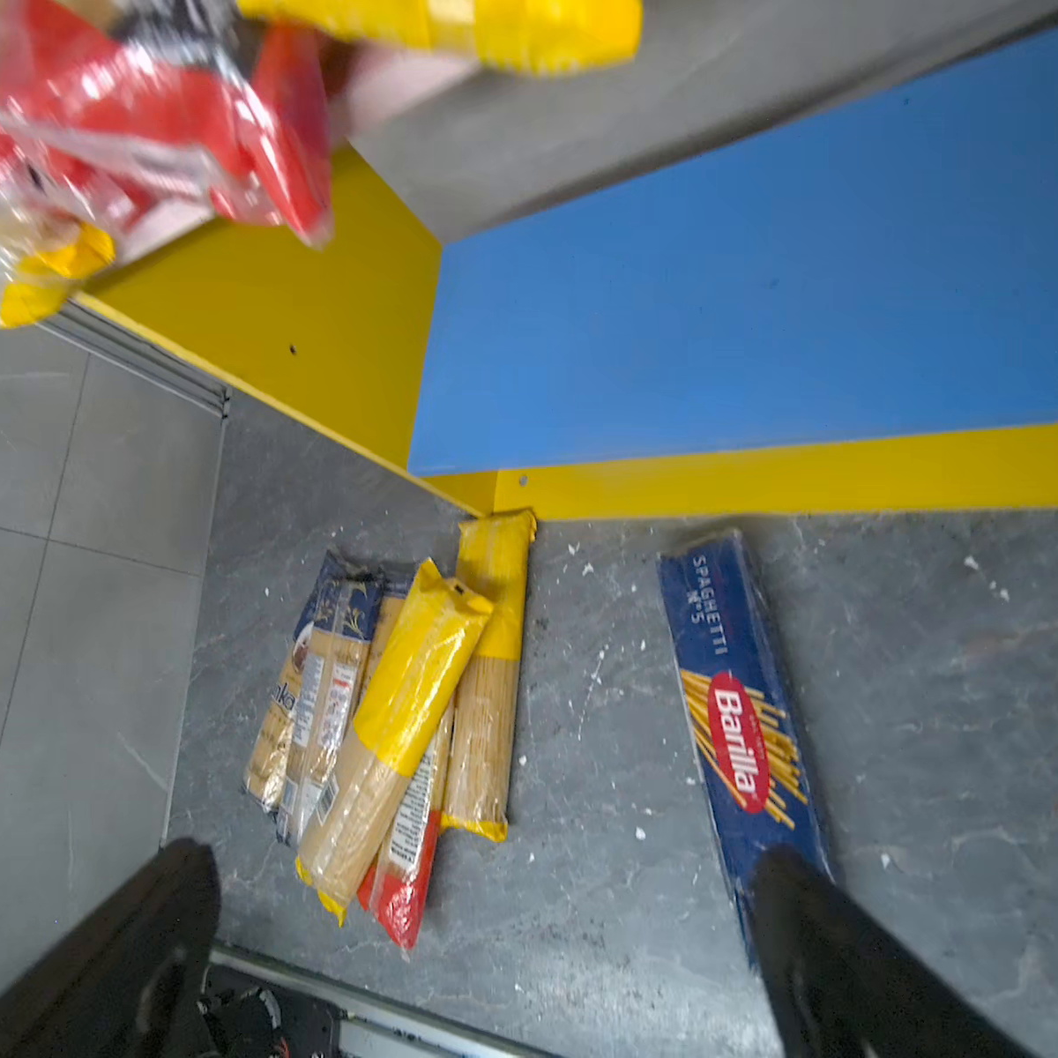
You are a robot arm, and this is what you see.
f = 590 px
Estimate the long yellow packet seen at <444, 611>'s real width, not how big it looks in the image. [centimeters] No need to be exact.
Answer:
around 7 centimeters
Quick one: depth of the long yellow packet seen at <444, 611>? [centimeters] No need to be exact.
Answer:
around 51 centimeters
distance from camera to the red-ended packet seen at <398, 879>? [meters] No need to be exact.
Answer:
around 0.51 meters
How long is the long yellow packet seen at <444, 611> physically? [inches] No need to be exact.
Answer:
around 11 inches
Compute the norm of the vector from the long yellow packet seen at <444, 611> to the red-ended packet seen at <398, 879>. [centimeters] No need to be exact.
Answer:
around 22 centimeters
